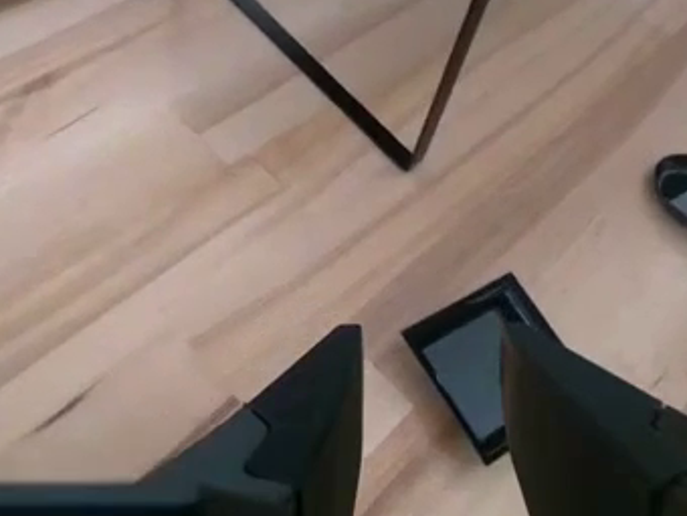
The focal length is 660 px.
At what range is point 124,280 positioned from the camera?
0.903 ft

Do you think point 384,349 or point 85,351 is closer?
point 85,351

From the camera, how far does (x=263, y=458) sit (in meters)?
0.065

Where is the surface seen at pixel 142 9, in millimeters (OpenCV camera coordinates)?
(-105, -130, 345)

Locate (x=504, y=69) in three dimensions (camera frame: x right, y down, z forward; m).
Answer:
(0.094, -0.109, 0.374)

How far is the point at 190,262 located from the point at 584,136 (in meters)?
0.227

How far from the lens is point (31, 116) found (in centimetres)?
30.3

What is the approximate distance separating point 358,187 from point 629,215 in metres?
0.147

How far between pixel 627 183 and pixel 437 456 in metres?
0.190

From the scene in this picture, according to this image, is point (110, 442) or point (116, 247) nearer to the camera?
point (110, 442)

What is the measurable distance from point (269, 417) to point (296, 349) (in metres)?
0.202

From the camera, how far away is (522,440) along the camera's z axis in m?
0.091

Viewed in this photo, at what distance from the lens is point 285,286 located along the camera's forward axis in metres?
0.286

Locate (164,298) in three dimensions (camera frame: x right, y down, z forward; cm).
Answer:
(-7.3, 1.7, 27.4)

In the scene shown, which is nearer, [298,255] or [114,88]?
[298,255]

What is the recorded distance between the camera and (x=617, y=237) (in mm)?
332

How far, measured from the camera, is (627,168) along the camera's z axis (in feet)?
1.165

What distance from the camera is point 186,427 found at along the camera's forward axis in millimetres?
252

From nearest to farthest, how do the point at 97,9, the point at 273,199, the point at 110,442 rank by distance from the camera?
1. the point at 110,442
2. the point at 273,199
3. the point at 97,9

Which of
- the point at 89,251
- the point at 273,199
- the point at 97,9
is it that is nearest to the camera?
the point at 89,251

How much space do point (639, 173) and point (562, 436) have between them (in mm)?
319

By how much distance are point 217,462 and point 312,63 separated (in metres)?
0.310

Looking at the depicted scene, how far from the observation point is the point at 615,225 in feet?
1.099
